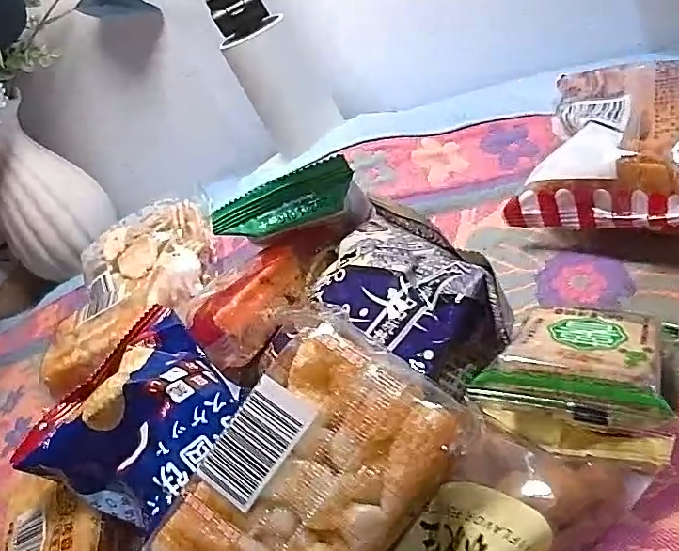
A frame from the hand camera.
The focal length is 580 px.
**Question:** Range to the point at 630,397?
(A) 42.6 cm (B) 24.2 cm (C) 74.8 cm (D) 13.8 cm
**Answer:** D

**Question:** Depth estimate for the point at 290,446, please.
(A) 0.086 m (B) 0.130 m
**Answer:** B

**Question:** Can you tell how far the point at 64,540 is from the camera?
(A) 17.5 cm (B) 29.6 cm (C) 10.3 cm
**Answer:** A

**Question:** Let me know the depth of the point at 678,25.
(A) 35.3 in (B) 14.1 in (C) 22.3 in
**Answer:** B

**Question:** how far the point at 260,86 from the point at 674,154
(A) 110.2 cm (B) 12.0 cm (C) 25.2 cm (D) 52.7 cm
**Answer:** C

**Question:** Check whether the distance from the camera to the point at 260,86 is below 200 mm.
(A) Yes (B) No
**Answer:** B

